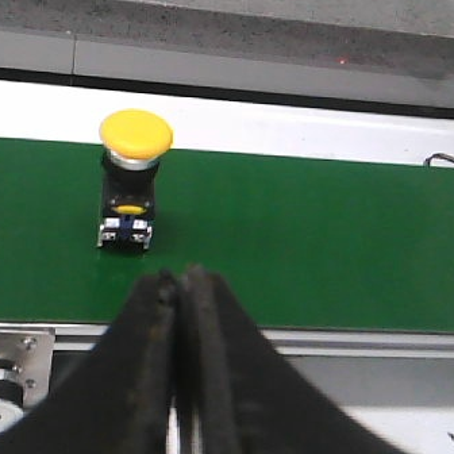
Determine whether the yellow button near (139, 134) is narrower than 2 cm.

No.

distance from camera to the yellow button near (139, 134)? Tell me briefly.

Along the camera's viewing axis, the yellow button near (139, 134) is 35 cm out.

